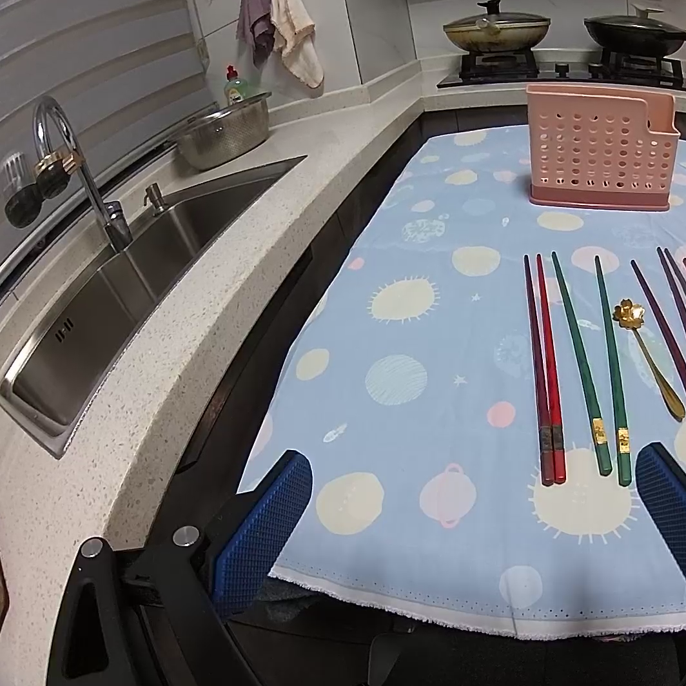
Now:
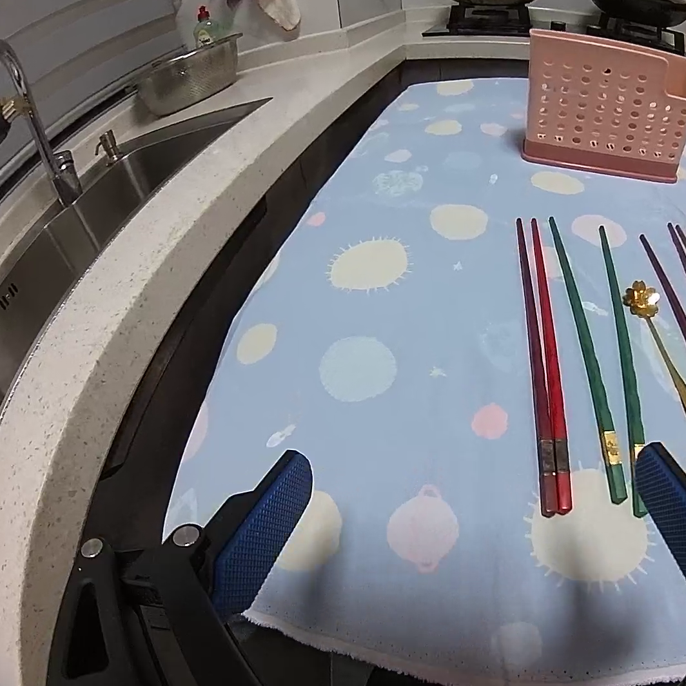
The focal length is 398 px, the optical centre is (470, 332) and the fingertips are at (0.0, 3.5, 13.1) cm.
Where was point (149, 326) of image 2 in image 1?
[220, 350]
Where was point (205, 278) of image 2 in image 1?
[264, 314]
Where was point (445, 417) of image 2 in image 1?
[466, 413]
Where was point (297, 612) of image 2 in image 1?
[342, 571]
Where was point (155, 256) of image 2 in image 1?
[223, 294]
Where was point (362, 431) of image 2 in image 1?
[400, 426]
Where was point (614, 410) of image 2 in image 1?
[602, 403]
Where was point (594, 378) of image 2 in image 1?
[586, 379]
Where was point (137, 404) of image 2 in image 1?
[209, 413]
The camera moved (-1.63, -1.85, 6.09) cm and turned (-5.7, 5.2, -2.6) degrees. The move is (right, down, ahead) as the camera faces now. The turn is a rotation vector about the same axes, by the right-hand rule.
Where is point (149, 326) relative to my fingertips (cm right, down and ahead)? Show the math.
Same point in image 1: (220, 350)
Lens distortion: too large to triangulate
Depth: about 20.5 cm
Right of the camera: about -21.9 cm
Down from the camera: about -0.4 cm
Offset = (right, down, depth) - fingertips = (-21.9, -0.4, 20.5) - (0.0, 3.5, 13.1) = (-21.9, -3.9, 7.4) cm
Between the fingers? no
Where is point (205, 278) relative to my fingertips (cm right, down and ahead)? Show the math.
Same point in image 1: (264, 314)
Lens distortion: too large to triangulate
Depth: about 26.6 cm
Right of the camera: about -21.3 cm
Down from the camera: about -4.3 cm
Offset = (right, down, depth) - fingertips = (-21.3, -4.3, 26.6) - (0.0, 3.5, 13.1) = (-21.3, -7.8, 13.5) cm
Between the fingers? no
